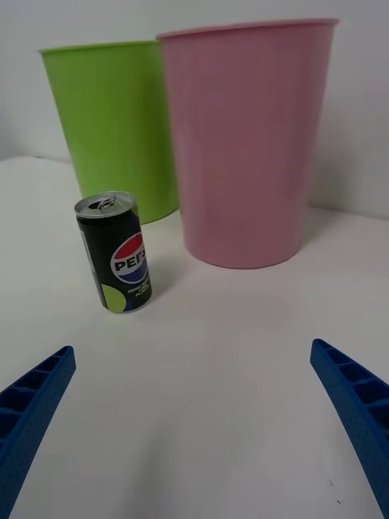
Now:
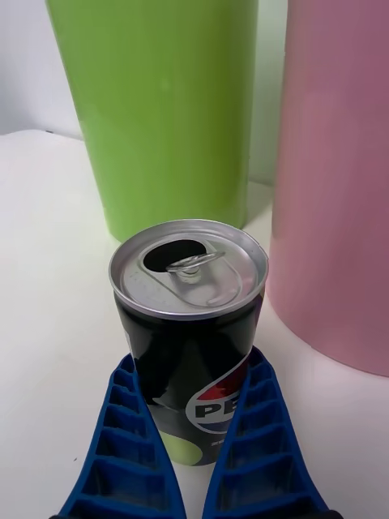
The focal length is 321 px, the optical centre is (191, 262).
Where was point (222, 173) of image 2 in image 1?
[154, 174]
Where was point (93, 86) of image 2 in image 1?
[76, 125]
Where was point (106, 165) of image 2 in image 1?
[84, 170]
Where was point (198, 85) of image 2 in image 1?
[133, 124]
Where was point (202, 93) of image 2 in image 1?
[136, 128]
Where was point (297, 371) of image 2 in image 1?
[188, 272]
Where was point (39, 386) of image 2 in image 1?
[45, 286]
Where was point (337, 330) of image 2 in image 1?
[205, 246]
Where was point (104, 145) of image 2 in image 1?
[82, 158]
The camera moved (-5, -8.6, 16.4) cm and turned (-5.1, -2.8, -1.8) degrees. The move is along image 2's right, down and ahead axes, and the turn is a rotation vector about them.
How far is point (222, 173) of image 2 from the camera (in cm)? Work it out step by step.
Same point in image 1: (154, 174)
Lens distortion: small
Without the rotation = (154, 174) rotated by (5.1, 2.8, 1.8) degrees = (172, 142)
Shift in x = 172 - 222 = -50 px
Pixels from centre = 172 - 191 = -19 px
Depth = (focal length * move right - pixels from centre * move ahead) / shift = (321 * (-5) - (-19) * 16.4) / (-50) = (-1605 - (-311.6)) / (-50) = -1293.4 / (-50) = 25.9 cm
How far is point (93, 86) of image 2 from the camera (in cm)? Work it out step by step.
Same point in image 1: (76, 125)
Lens distortion: small
Without the rotation = (76, 125) rotated by (5.1, 2.8, 1.8) degrees = (94, 89)
Shift in y = 89 - 86 = 3 px, too small to triangulate
Depth ≈ 21.7 cm
